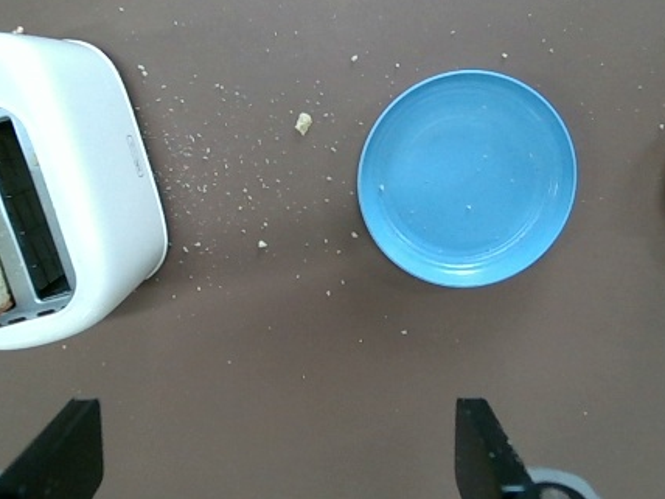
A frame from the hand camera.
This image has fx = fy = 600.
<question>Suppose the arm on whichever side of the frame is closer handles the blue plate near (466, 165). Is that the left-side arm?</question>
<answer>no</answer>
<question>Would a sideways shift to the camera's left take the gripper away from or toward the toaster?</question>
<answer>toward</answer>
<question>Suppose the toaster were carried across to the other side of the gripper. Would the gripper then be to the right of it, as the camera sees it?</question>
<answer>no</answer>
